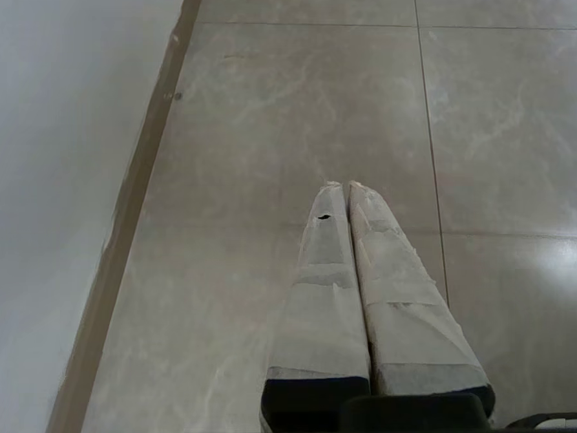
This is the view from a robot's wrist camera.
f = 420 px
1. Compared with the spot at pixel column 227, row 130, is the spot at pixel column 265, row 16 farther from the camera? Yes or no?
yes
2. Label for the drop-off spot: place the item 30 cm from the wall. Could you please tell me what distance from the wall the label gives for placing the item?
The label gives 30 cm.
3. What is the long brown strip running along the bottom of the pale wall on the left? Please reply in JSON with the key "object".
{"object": "baseboard"}
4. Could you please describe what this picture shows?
The picture looks down on a glossy beige tiled floor beside a pale wall with a brown strip along its base, with two pale, tape-wrapped gripper fingers in the foreground.
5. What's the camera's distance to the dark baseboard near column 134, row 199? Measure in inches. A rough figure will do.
33 in
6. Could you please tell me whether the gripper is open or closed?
The gripper is closed.
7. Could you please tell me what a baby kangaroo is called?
A joey
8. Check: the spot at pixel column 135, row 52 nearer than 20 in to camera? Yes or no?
no
